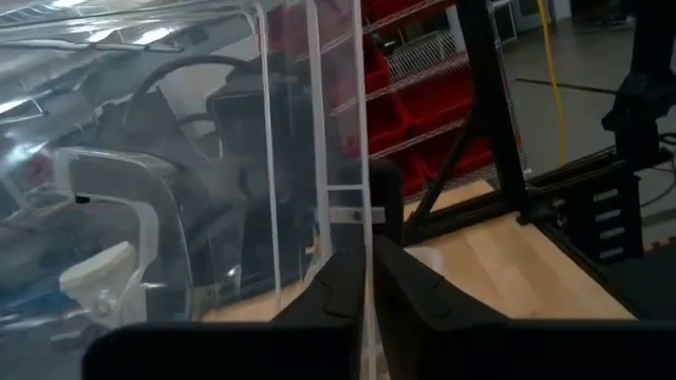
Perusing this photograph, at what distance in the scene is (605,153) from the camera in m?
0.692

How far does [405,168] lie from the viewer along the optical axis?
212.8 cm

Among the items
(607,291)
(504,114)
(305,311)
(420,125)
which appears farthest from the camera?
(420,125)

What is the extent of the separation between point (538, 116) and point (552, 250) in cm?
310.3

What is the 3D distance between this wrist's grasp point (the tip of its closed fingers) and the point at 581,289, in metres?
0.487

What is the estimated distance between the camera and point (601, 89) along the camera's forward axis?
3182 millimetres

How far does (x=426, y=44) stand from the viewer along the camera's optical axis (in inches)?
84.65

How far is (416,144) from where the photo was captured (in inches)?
80.48

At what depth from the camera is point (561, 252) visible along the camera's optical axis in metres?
0.533

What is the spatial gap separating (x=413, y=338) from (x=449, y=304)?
0.011 meters

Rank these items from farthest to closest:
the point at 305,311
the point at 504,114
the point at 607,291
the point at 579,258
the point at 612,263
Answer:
the point at 612,263 > the point at 504,114 > the point at 579,258 > the point at 607,291 > the point at 305,311

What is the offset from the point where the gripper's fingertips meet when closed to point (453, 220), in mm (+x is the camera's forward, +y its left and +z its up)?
(597, -225, -37)

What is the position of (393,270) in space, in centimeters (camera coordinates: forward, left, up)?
(8.0, -1.2, -1.8)

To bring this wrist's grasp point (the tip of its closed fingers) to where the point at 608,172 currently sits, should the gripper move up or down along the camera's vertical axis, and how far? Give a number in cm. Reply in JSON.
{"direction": "up", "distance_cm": 5.8}

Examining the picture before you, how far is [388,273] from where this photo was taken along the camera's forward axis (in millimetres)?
82

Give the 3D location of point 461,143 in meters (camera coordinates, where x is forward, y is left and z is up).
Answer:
(0.638, -0.226, 0.094)

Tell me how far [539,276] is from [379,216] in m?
0.435

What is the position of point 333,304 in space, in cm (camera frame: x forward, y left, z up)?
(6.4, 0.1, -2.1)

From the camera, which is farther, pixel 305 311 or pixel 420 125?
pixel 420 125

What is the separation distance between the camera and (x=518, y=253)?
1.874 ft

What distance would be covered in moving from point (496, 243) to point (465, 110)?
1.531 metres

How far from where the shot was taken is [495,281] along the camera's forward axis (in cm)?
53.4

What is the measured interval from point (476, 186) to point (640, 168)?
302 mm

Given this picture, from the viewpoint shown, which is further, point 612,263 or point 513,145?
point 612,263

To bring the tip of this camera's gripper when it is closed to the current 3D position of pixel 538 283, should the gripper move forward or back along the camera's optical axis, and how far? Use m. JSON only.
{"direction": "forward", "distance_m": 0.389}

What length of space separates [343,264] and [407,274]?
0.015m

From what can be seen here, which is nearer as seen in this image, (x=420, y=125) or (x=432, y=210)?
(x=432, y=210)
